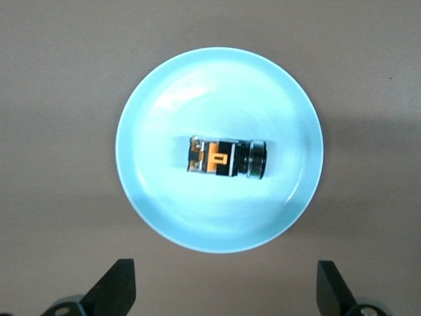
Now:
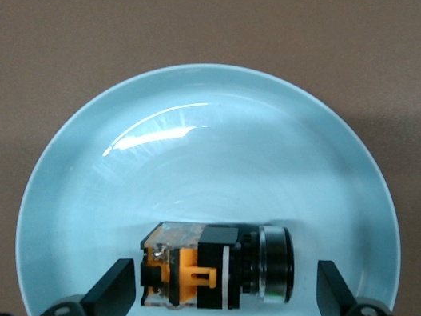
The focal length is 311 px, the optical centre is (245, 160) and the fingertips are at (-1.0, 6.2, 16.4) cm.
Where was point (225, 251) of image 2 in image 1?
[232, 146]
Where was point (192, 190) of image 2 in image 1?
[213, 118]
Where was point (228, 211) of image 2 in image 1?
[233, 132]
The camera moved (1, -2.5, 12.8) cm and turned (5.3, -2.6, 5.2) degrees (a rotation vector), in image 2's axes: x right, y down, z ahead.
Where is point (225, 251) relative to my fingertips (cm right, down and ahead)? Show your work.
In image 1: (232, 146)
Lens distortion: small
With the camera's turn undone = (232, 146) rotated by (-5.3, 2.6, -5.2) degrees = (246, 175)
Parallax in y = 175 − 251 = -76 px
Pixels from centre = 175 − 160 = 15 px
Depth = (focal length × move down − pixels from centre × move ahead) ÷ parallax = (311 × (-2.5) − 15 × 12.8) ÷ (-76) = (-777.5 − 192) ÷ (-76) = -969.5 ÷ (-76) = 12.8 cm
Right of the camera = (x − centre x) × depth ÷ focal length = (225 − 245) × 12.8 ÷ 311 = -0.8 cm
Down from the camera = (y − centre y) × depth ÷ focal length = (251 − 160) × 12.8 ÷ 311 = 3.7 cm
From the fingertips = (right, down, depth) − fingertips = (-0.8, 3.7, 12.8) − (-1.0, 6.2, 16.4) = (0.2, -2.5, -3.6) cm
Between the fingers? no
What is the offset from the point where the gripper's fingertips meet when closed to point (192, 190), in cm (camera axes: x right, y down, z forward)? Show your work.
In image 1: (213, 118)
Lens distortion: small
With the camera's turn undone = (213, 118) rotated by (-5.3, 2.6, -5.2) degrees = (225, 149)
Parallax in y = 149 − 190 = -41 px
Pixels from centre = 149 − 160 = -11 px
Depth = (focal length × move down − pixels from centre × move ahead) ÷ parallax = (311 × (-2.5) − (-11) × 12.8) ÷ (-41) = (-777.5 − (-140.8)) ÷ (-41) = -636.7 ÷ (-41) = 15.5 cm
Right of the camera = (x − centre x) × depth ÷ focal length = (192 − 245) × 15.5 ÷ 311 = -2.6 cm
Down from the camera = (y − centre y) × depth ÷ focal length = (190 − 160) × 15.5 ÷ 311 = 1.5 cm
From the fingertips = (right, down, depth) − fingertips = (-2.6, 1.5, 15.5) − (-1.0, 6.2, 16.4) = (-1.6, -4.7, -0.9) cm
Between the fingers? no
